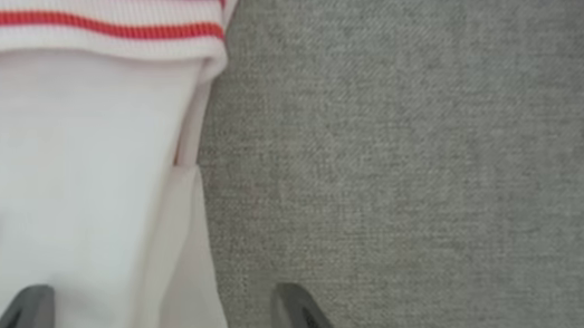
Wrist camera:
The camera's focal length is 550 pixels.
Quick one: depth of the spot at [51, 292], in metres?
0.095m.
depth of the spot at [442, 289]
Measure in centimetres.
12.6cm.
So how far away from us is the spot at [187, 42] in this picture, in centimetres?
10.7cm.
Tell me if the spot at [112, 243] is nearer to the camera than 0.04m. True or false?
False.
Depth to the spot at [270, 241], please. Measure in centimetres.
12.2cm.
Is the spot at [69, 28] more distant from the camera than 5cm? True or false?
True.
